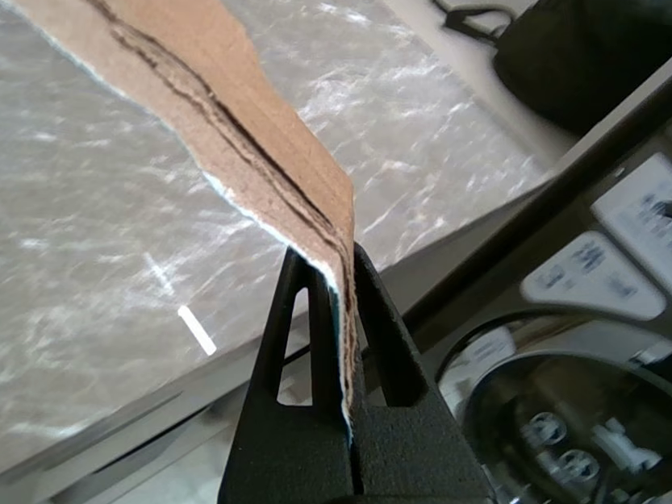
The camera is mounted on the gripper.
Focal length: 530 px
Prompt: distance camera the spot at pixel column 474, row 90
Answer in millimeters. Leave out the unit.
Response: 867

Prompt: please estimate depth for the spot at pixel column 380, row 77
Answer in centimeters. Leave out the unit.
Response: 72.9

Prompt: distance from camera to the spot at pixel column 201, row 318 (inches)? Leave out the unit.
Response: 13.8

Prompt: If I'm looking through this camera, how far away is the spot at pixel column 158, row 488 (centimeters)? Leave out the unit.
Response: 107.8

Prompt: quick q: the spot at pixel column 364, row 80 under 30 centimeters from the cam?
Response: No.

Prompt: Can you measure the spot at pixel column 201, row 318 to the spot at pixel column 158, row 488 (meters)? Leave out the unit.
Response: 0.911

